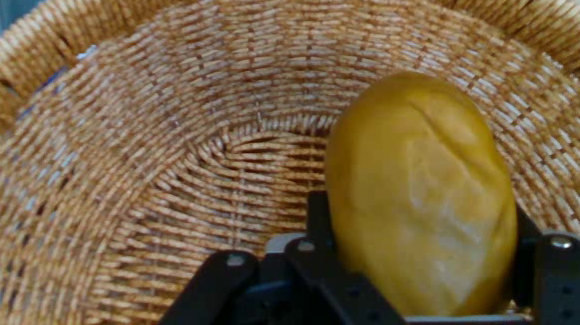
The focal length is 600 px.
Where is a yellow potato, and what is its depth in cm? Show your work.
Location: (425, 212)
Edge pixels: (331, 209), (510, 183)
Apparent size = sqrt((510 - 331)^2 + (209 - 183)^2) = 181 px
Actual size ≈ 4.5 cm
Depth = focal length * actual size / apparent size = 600 * 4.5 / 181 = 14.9 cm
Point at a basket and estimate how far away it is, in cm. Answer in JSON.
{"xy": [148, 154], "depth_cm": 24.3}
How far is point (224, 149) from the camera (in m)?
0.25
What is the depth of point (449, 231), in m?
0.14
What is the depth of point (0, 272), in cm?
21.1
